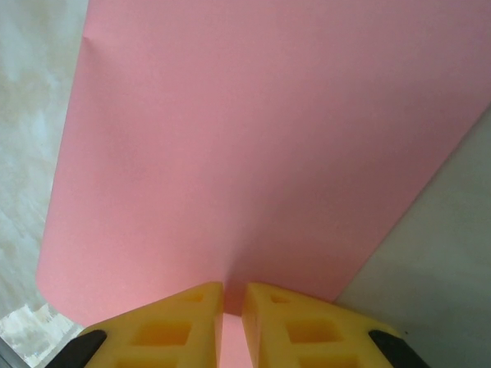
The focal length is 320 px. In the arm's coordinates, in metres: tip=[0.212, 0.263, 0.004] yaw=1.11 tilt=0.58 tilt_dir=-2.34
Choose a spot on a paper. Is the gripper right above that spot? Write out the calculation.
Paper: pixel (259, 121)
Where the gripper would land: (239, 296)
Offset right in the picture ≈ 0.007 m
Offset up in the picture ≈ 0.051 m
Picture right, in the arm's axes = (cos(yaw), sin(yaw)) = (cos(1.11), sin(1.11)) = (0.445, 0.896)
Picture up, in the arm's axes = (-sin(yaw), cos(yaw)) = (-0.896, 0.445)
Move = offset right × picture right + offset up × picture up = 0.007 × (0.445, 0.896) + 0.051 × (-0.896, 0.445) = (-0.043, 0.029) m
New position = tip + move = (0.212, 0.263) + (-0.043, 0.029) = (0.169, 0.292) m
Distance to move = √((-0.043)² + 0.029²) = 0.052 m
Lined up (within 0.02 m)? 0.052 ≥ 0.02, so no
